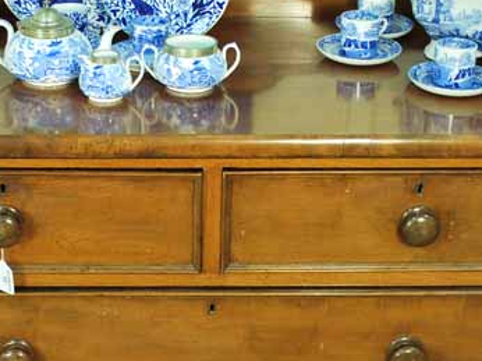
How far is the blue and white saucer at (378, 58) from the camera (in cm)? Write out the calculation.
Endpoints: (315, 46), (401, 54)
Physical span ≈ 13.8 cm
Span in the image = √((401 - 315)² + (54 - 46)²) = 86 px
Focal length ≈ 1200 px
Distance = focal length × physical span / span in the image = 1200 × 13.8 / 86 = 192.6 cm
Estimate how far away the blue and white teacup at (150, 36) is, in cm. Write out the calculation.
Endpoints: (130, 33), (170, 33)
Physical span ≈ 6.4 cm
Span in the image = 170 - 130 = 40 px
Distance = focal length × physical span / span in the image = 1200 × 6.4 / 40 = 192.0 cm
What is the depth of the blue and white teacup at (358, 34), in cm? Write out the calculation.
Endpoints: (361, 10), (361, 59)
Physical span ≈ 7.8 cm
Span in the image = 59 - 10 = 49 px
Distance = focal length × physical span / span in the image = 1200 × 7.8 / 49 = 191.0 cm
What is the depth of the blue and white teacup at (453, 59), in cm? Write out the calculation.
Endpoints: (453, 37), (453, 88)
Physical span ≈ 7.7 cm
Span in the image = 88 - 37 = 51 px
Distance = focal length × physical span / span in the image = 1200 × 7.7 / 51 = 181.2 cm
